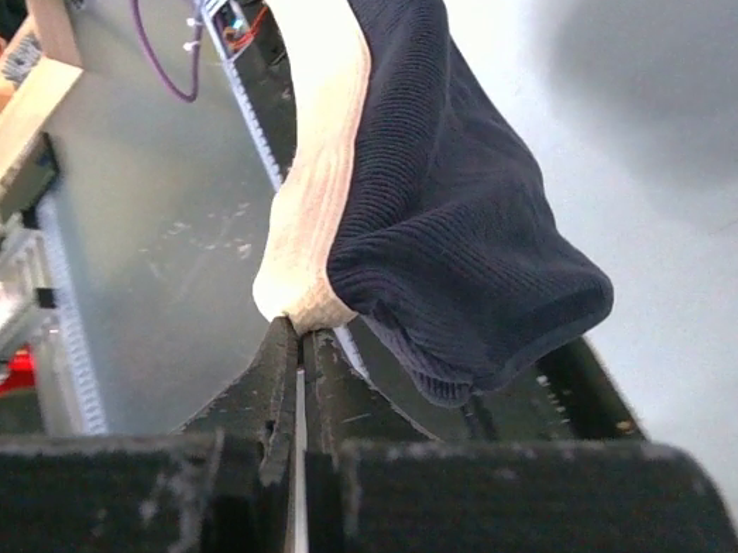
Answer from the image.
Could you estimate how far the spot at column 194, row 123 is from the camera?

Close to 61.0 centimeters.

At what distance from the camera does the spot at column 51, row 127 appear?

Depth: 78.7 centimeters.

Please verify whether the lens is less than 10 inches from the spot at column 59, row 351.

No

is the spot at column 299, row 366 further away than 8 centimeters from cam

Yes

